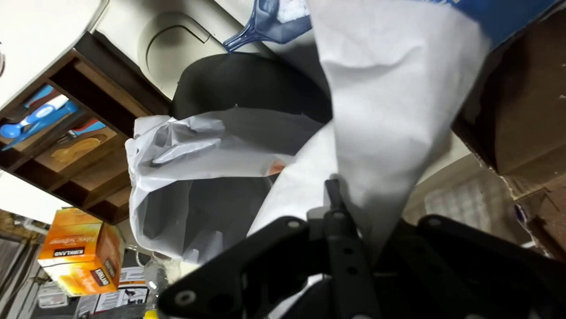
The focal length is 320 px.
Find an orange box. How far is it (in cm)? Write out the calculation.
Location: (81, 254)
Endpoints: (45, 240), (120, 272)
Size in pixels = √((120 - 45)² + (272 - 240)²) = 82 px
True size ≈ 17.6 cm
Distance from the camera = focal length · true size / size in pixels = 320 · 17.6 / 82 = 68.7 cm
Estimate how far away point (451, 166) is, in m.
0.812
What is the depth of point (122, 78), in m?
0.492
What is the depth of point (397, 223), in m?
0.123
